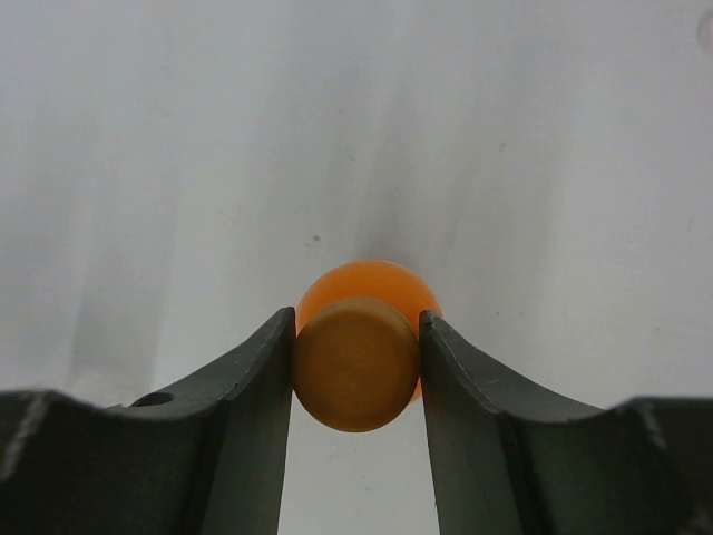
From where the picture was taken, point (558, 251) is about 265 mm away.
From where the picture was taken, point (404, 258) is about 278 mm away.
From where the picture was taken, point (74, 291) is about 308 mm away.
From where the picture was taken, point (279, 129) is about 291 mm away.
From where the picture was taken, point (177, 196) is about 300 mm away.
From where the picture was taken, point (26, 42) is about 320 mm away.
